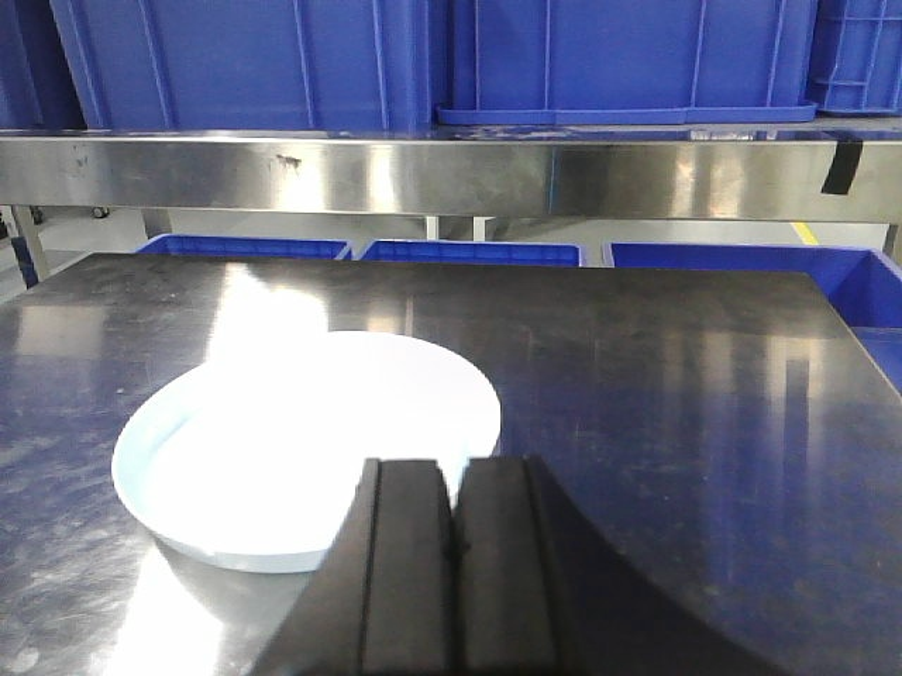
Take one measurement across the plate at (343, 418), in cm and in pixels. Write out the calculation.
Actual size ≈ 18.3 cm
Endpoints: (149, 527), (458, 355)
Apparent size = √((458 - 149)² + (527 - 355)²) = 354 px
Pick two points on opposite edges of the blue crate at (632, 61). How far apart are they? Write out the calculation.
Actual size ≈ 32.5 cm
Endpoints: (454, 61), (808, 61)
Apparent size = 808 - 454 = 354 px
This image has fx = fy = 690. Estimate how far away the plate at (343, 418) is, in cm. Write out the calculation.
Distance = focal length · actual size / apparent size = 690 · 18.3 / 354 = 35.7 cm
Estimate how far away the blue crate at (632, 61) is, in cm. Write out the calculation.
Distance = focal length · actual size / apparent size = 690 · 32.5 / 354 = 63.3 cm
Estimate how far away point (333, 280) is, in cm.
56.7
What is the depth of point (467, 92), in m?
0.705
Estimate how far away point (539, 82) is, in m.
0.690
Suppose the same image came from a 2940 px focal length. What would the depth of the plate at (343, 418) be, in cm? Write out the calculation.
Distance = focal length · actual size / apparent size = 2940 · 18.3 / 354 = 152.0 cm
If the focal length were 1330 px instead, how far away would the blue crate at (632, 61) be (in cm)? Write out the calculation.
Distance = focal length · actual size / apparent size = 1330 · 32.5 / 354 = 122.1 cm
